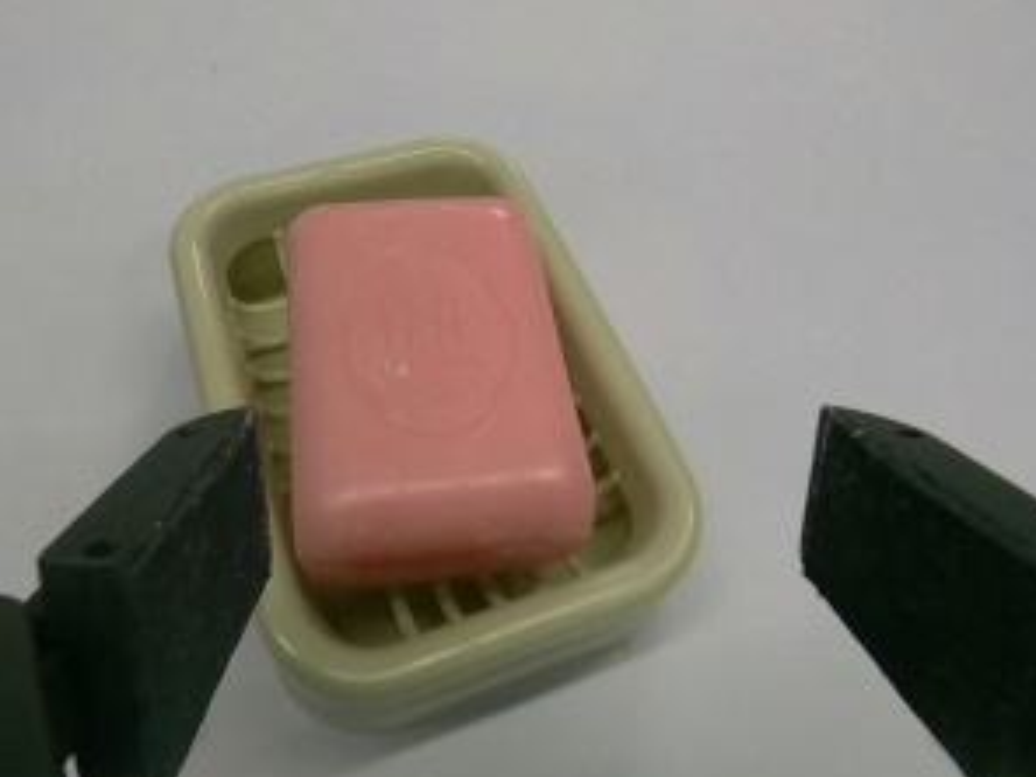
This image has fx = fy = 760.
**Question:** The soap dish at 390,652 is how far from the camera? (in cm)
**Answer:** 12.6 cm.

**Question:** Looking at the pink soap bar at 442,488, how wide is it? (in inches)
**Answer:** 2.0 in.

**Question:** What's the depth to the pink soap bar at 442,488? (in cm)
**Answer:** 12.5 cm.

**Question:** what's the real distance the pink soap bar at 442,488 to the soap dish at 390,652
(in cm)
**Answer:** 2.9 cm.

